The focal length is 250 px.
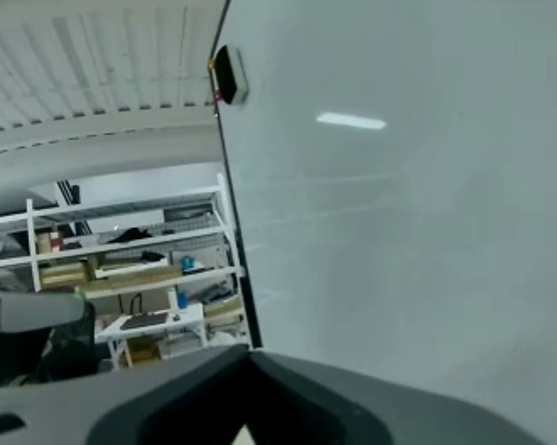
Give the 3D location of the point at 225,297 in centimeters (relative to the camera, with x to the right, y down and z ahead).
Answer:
(-52.8, 76.4, 249.1)

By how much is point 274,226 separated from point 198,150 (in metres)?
3.083

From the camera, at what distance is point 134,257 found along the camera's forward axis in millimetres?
2304

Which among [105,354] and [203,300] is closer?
[105,354]

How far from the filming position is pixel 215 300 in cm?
243.5

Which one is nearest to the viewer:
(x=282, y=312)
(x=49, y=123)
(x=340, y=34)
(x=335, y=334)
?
(x=340, y=34)

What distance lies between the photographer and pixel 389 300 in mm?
211

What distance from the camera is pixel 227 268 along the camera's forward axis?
2.533m

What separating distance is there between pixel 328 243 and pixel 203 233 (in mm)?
2470

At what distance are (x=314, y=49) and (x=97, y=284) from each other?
260.6 centimetres

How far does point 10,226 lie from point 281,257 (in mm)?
3323

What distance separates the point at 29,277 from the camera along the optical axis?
9.786ft

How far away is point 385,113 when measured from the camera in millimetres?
184

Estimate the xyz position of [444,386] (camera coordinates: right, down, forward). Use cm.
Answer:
(12.9, 12.4, 16.1)

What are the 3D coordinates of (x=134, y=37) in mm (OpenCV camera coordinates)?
(-1121, -1492, 1573)

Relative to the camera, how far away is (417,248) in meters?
0.179

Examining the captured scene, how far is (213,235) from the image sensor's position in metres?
2.749

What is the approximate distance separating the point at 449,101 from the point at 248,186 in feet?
1.228

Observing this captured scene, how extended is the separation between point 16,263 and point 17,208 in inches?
70.27

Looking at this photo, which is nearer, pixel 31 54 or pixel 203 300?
pixel 31 54

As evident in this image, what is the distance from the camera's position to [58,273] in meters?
1.892

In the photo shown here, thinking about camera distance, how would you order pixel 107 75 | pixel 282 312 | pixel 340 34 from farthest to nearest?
pixel 107 75
pixel 282 312
pixel 340 34
